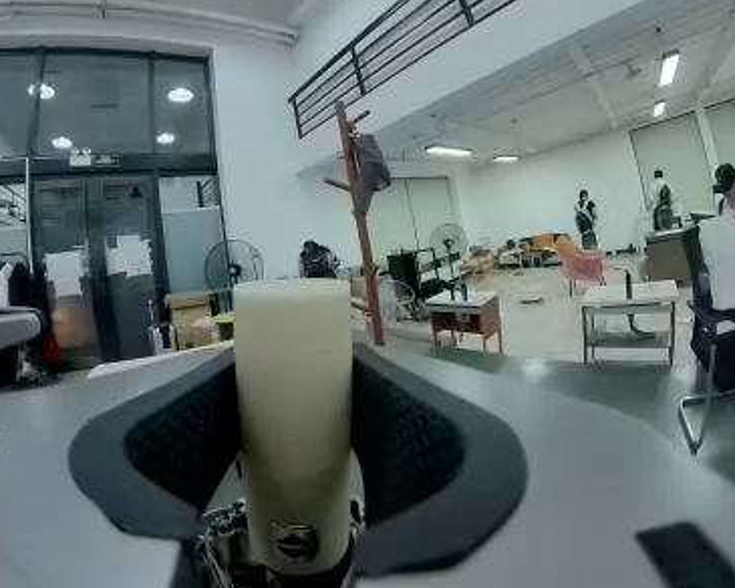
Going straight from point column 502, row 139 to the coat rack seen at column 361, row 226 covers 518 cm.
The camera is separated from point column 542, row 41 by 162 cm.
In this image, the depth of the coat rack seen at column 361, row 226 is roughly 92 cm.
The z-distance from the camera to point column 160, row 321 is 342 cm.
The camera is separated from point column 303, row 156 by 408 cm.
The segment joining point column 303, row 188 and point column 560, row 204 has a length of 557 cm.
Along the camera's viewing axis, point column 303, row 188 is 440 cm out.
